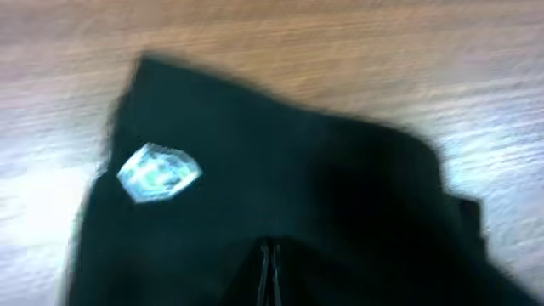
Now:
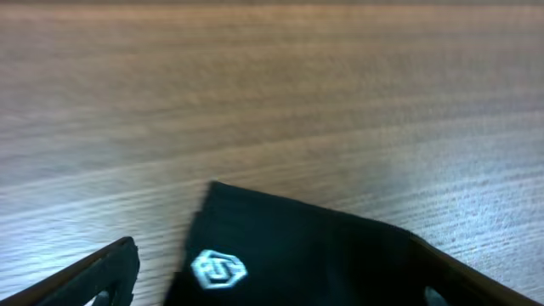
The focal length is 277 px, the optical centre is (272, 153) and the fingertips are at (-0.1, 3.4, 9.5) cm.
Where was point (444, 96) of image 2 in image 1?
out of view
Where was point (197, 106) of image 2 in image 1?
out of view
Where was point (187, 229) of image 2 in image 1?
[116, 122]
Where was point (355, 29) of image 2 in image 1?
out of view
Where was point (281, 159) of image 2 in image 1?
[250, 42]
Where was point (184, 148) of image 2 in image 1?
[117, 19]
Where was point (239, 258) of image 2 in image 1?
[188, 154]
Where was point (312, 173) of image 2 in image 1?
[291, 63]
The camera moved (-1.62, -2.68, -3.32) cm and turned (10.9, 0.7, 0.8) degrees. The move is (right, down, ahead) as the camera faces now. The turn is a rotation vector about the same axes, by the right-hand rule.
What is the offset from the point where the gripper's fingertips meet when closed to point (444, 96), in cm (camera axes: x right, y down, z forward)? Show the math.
Same point in image 1: out of view, so can't triangulate
Estimated depth ~ 18.8 cm
Right of the camera = (x - centre x) * depth / focal length = (444 - 272) * 18.8 / 277 = 11.7 cm
Down from the camera = (y - centre y) * depth / focal length = (96 - 153) * 18.8 / 277 = -3.9 cm
From the fingertips = (right, down, depth) - fingertips = (11.7, -3.9, 18.8) - (-0.1, 3.4, 9.5) = (11.8, -7.3, 9.3) cm
Would closing now pinch that exact spot? no
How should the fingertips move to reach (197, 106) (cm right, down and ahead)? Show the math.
Same point in image 1: out of view, so can't triangulate
Estimated depth ~ 15.7 cm
Right of the camera = (x - centre x) * depth / focal length = (197 - 272) * 15.7 / 277 = -4.3 cm
Down from the camera = (y - centre y) * depth / focal length = (106 - 153) * 15.7 / 277 = -2.7 cm
From the fingertips = (right, down, depth) - fingertips = (-4.3, -2.7, 15.7) - (-0.1, 3.4, 9.5) = (-4.2, -6.1, 6.2) cm
Would closing now pinch that exact spot? no
